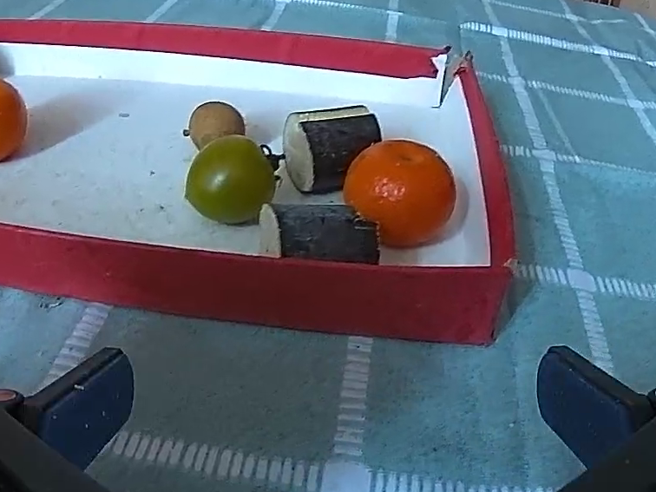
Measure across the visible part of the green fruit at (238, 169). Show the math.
Physical size ≈ 3.4 cm
Opposite edges: (205, 216), (257, 144)
Apparent size = √((257 - 205)² + (216 - 144)²) = 89 px
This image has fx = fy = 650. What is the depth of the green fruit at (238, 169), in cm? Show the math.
Distance from the camera = focal length · physical size / apparent size = 650 · 3.4 / 89 = 24.8 cm
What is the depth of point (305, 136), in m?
0.261
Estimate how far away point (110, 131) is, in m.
0.306
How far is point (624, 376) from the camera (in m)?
0.209
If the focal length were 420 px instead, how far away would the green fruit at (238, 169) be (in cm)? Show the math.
Distance from the camera = focal length · physical size / apparent size = 420 · 3.4 / 89 = 16.0 cm
